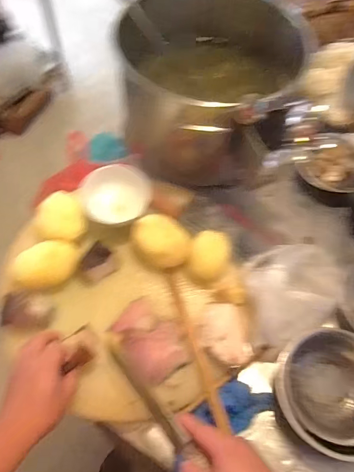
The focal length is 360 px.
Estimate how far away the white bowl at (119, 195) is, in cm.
61.1
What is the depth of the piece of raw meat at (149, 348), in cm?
53.6
